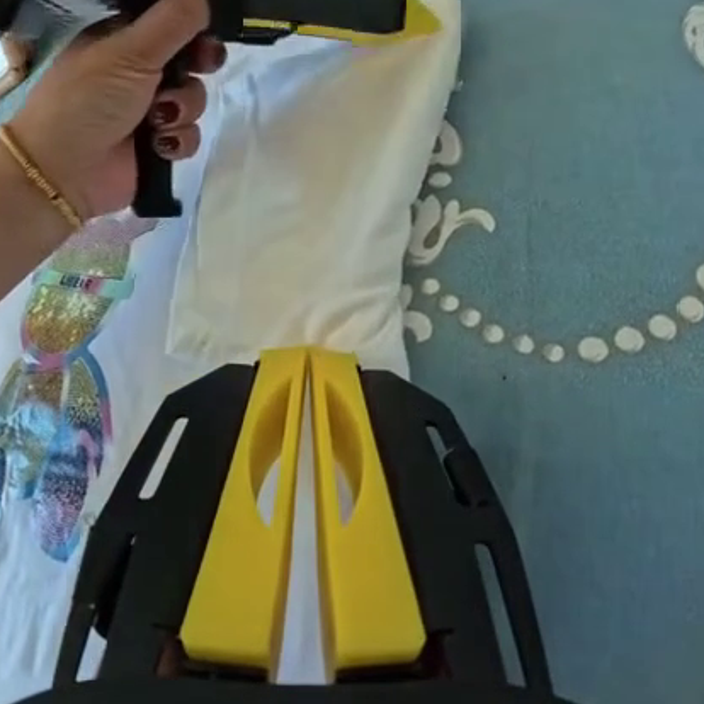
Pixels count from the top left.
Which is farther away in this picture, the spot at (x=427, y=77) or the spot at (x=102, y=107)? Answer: spot at (x=427, y=77)
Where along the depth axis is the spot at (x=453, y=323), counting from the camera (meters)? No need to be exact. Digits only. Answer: 0.20
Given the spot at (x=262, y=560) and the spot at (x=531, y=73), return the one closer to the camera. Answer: spot at (x=262, y=560)
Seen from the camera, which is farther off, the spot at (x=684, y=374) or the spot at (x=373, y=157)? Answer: spot at (x=373, y=157)
